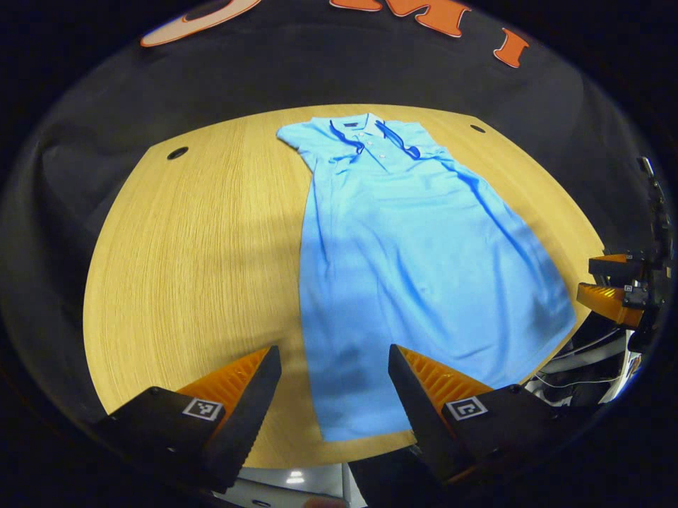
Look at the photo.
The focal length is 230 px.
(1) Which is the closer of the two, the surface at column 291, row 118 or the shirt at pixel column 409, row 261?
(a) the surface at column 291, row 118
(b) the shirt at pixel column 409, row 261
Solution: b
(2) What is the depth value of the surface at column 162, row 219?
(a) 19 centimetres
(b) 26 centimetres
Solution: b
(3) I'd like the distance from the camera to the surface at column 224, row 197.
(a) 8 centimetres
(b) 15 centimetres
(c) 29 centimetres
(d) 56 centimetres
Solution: c
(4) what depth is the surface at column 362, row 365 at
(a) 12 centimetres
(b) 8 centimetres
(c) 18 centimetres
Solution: c
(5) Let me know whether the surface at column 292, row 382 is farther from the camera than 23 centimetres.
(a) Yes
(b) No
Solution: b
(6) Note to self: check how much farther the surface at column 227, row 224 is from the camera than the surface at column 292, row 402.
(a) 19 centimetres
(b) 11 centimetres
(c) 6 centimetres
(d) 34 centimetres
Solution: b
